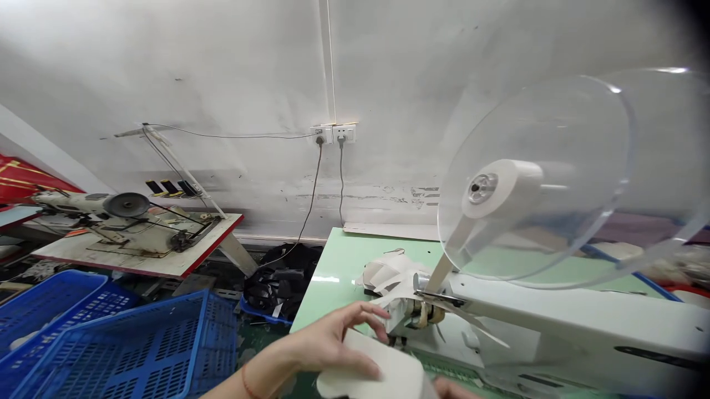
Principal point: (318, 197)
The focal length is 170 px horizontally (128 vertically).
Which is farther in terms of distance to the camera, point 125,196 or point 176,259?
point 176,259

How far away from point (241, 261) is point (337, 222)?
0.754 meters

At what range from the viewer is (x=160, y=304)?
1.026 metres

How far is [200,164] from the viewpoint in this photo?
0.984 metres

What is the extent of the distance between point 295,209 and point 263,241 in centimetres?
76.9

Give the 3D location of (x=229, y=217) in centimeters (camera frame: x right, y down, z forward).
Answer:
(-56.3, 16.7, 110.5)

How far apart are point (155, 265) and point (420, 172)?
1.390 metres

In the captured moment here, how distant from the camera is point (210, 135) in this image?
806 mm

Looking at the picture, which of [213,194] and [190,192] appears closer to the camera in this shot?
[190,192]

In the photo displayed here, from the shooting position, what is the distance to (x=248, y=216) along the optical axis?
128.5 cm

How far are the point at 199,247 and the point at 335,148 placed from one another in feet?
3.093

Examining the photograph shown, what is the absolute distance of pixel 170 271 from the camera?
2.590 feet

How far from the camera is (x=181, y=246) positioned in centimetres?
88.7

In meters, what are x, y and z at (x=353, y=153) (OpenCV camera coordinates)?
(0.153, -0.258, 0.750)

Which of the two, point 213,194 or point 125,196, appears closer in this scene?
point 125,196

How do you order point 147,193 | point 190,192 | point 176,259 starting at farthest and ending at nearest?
1. point 147,193
2. point 190,192
3. point 176,259

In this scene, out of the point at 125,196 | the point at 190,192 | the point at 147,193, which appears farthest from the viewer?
the point at 147,193

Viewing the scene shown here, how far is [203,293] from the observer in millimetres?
1036

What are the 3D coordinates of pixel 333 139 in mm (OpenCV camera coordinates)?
(58, -307, 685)

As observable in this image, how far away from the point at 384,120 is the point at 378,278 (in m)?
0.722

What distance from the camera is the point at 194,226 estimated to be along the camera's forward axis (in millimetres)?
1072

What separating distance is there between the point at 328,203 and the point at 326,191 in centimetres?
12.6

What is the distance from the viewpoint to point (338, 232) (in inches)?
33.54
